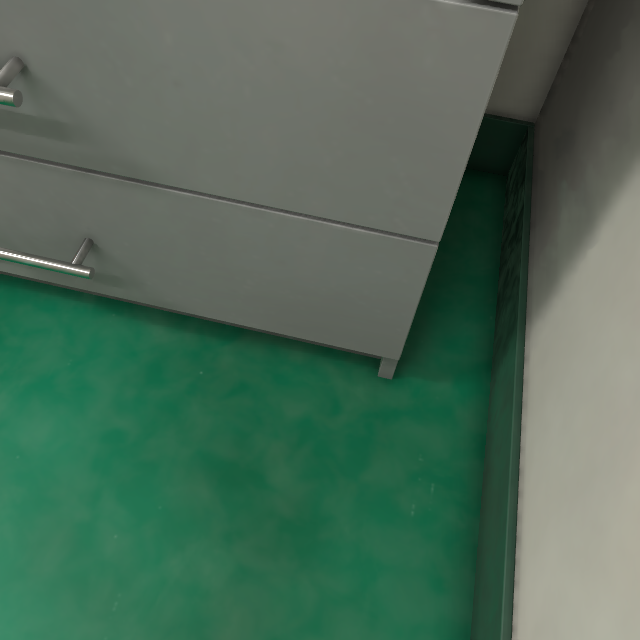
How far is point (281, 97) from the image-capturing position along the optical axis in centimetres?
41.7

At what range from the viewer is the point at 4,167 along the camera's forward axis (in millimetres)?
546

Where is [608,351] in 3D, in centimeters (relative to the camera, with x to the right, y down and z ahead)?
(21.1, 2.3, 44.2)

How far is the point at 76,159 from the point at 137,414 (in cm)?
31.0

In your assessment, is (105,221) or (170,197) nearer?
(170,197)

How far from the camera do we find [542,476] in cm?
52.2

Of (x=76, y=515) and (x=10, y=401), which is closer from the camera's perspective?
(x=76, y=515)

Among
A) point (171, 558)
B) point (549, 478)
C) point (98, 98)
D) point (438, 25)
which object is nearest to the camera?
point (438, 25)

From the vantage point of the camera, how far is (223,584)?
2.001ft

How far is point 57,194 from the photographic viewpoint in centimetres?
56.1

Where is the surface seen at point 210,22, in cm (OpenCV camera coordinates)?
(-6.9, -18.8, 38.2)

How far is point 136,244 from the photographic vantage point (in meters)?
0.598

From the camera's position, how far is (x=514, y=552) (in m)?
0.546

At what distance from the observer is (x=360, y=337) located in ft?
2.120

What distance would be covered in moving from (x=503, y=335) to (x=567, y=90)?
1.003ft

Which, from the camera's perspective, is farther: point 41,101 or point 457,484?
point 457,484

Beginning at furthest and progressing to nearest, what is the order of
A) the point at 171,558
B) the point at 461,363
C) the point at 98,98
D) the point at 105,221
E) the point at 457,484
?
the point at 461,363
the point at 457,484
the point at 171,558
the point at 105,221
the point at 98,98

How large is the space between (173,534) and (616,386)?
1.491 feet

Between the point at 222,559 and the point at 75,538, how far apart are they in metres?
0.154

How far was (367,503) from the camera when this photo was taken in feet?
2.174

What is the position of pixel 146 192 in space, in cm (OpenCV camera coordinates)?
(-15.2, -11.2, 53.0)

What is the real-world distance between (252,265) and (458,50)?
0.288m

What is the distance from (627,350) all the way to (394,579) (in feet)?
1.147
